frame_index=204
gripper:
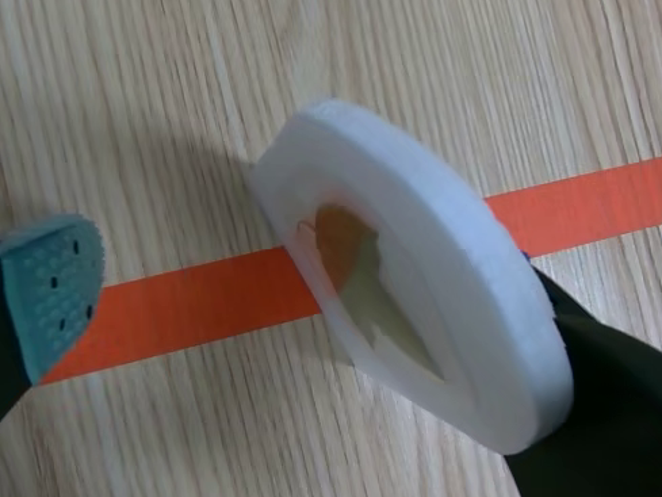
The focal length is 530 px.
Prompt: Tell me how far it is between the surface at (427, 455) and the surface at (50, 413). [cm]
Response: Around 10.4 centimetres

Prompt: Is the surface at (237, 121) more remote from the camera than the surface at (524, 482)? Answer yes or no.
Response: Yes

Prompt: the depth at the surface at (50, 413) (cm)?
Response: Around 13.4 centimetres

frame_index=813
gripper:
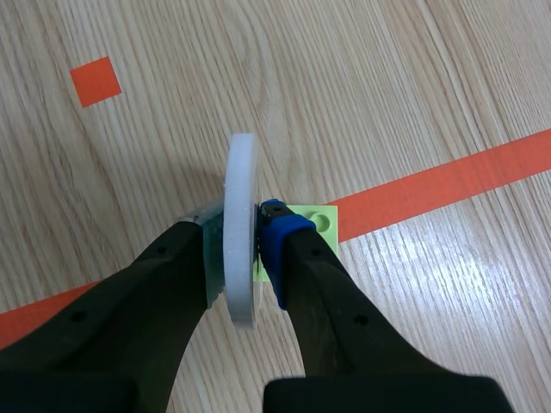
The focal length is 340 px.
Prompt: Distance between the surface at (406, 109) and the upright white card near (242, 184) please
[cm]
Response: Around 12.4 centimetres

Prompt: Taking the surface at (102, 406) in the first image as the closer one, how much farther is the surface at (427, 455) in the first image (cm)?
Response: Around 2.1 centimetres

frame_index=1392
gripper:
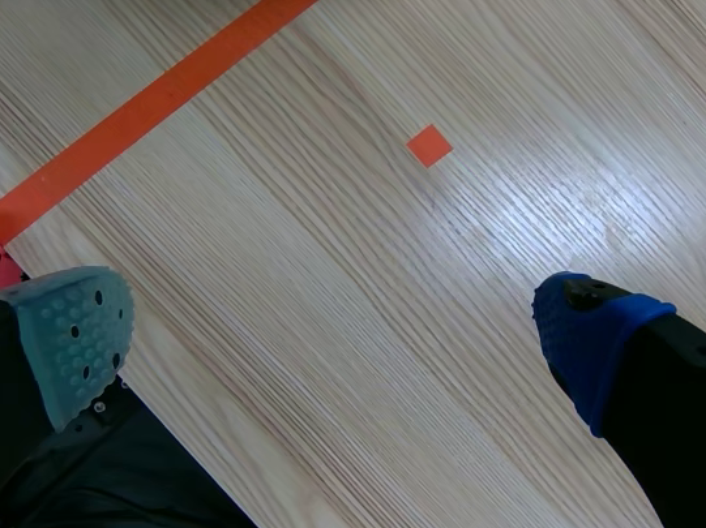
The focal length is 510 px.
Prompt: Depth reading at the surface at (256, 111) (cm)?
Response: Around 29.0 centimetres

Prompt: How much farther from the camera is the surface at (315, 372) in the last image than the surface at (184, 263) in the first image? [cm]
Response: 13.6 centimetres

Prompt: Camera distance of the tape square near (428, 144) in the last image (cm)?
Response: Around 29.6 centimetres

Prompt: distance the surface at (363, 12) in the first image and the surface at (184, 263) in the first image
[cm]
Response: Around 8.9 centimetres

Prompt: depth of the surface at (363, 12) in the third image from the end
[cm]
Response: Around 15.4 centimetres

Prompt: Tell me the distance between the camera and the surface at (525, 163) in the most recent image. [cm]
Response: Around 29.9 centimetres

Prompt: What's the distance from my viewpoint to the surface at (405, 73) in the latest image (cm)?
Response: Around 29.9 centimetres

